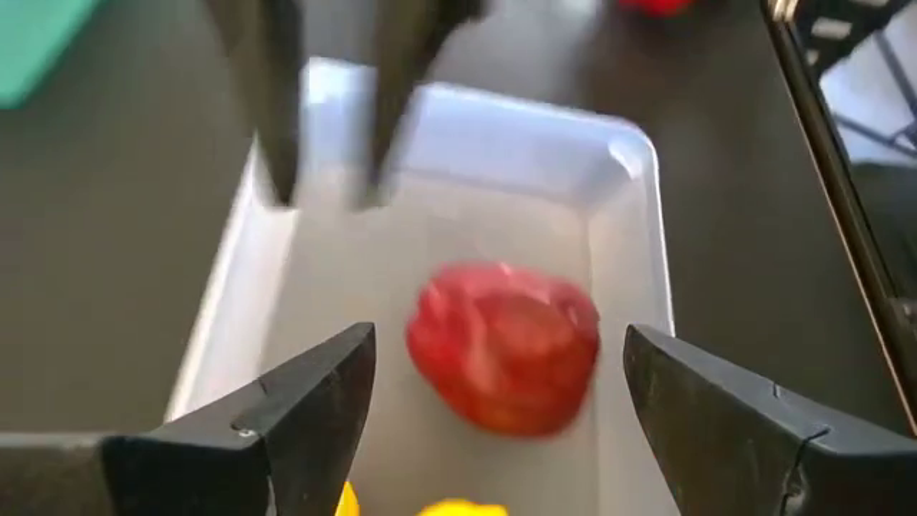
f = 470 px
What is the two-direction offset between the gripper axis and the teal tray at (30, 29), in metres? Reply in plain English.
To aim the arm at the teal tray, jog it 0.24 m left and 0.09 m up.
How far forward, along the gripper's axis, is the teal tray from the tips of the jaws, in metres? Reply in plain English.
Moving straight along its axis, the tool tip reaches the level of the teal tray after 0.17 m.
